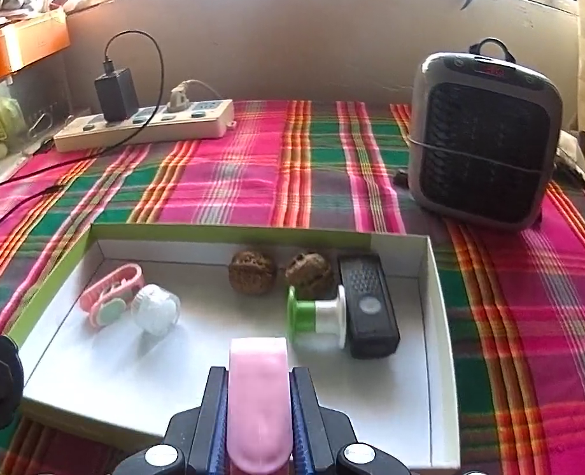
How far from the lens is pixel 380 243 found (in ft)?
0.788

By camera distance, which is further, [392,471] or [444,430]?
[444,430]

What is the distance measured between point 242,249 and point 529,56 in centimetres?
55.7

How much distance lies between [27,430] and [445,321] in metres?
0.237

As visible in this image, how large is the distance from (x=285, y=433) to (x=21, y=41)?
632 mm

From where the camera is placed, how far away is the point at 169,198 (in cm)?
34.5

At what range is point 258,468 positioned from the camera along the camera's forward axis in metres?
0.084

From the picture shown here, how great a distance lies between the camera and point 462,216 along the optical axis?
0.292 m

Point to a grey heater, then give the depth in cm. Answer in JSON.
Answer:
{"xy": [482, 140], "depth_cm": 25.4}

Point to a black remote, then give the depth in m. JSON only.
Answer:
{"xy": [367, 312], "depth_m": 0.202}

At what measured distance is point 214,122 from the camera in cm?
44.0

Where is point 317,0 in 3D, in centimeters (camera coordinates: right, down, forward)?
(4.6, -35.6, 51.2)

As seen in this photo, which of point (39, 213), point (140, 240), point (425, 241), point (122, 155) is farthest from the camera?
point (122, 155)

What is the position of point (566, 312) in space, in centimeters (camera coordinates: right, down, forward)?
(19.5, 4.6, 22.3)

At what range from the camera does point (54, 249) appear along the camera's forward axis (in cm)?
29.7

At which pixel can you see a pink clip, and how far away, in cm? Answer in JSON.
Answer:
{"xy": [258, 407], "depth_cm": 9.5}

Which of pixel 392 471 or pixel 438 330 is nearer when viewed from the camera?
pixel 392 471

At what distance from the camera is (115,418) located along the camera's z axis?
17.6cm

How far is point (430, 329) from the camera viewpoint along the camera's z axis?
0.204m

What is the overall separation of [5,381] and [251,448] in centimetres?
10.3
